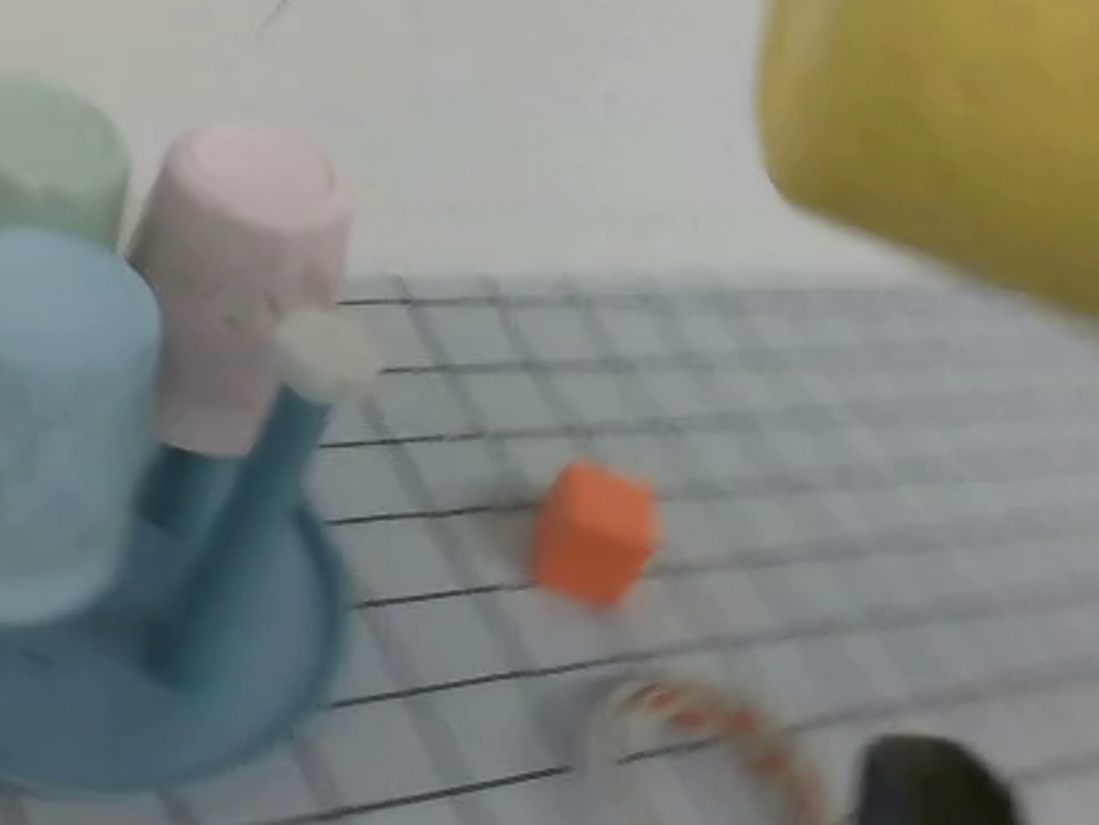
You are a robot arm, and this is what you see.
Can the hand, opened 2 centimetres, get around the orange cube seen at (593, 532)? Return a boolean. false
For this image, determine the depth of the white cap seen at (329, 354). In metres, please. I'd estimate 0.436 metres.
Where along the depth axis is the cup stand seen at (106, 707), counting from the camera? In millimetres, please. I'd estimate 522 millimetres.
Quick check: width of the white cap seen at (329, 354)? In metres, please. It's about 0.028 metres across.
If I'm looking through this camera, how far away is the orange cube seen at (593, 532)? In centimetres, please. The depth is 60.3 centimetres.
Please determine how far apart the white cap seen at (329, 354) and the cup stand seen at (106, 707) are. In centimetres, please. It's about 15.8 centimetres.
